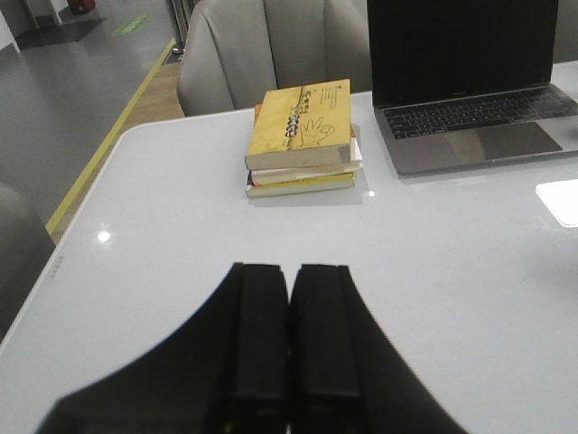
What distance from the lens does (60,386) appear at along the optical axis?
42.5 centimetres

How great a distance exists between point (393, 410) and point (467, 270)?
43.9 cm

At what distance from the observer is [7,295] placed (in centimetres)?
68.2

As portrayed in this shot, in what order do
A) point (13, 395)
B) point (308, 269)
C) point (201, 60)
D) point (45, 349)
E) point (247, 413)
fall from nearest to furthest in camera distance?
point (247, 413), point (308, 269), point (13, 395), point (45, 349), point (201, 60)

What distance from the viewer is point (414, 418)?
65 mm

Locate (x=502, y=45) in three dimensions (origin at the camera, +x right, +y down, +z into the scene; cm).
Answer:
(34.7, -24.6, 72.9)

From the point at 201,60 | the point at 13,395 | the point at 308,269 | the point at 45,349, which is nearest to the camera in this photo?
the point at 308,269

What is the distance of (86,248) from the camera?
0.591m

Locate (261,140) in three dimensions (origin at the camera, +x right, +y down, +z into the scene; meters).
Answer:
(-0.040, -0.080, 0.627)

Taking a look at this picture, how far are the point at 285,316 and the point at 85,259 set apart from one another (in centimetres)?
54.8

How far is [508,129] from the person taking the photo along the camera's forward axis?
2.158 ft

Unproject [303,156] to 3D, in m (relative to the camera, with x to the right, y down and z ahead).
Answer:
(0.019, -0.054, 0.596)

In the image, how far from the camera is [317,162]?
0.601 meters

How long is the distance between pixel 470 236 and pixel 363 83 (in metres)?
0.607

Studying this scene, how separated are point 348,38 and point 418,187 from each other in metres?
0.549

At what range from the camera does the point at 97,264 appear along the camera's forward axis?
0.561 m

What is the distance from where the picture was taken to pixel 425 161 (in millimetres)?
625

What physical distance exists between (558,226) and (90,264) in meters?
0.558

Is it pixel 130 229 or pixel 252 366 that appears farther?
pixel 130 229

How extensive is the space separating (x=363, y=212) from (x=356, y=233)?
0.133ft

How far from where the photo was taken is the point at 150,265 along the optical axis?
0.546 metres

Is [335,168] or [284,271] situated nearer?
[284,271]
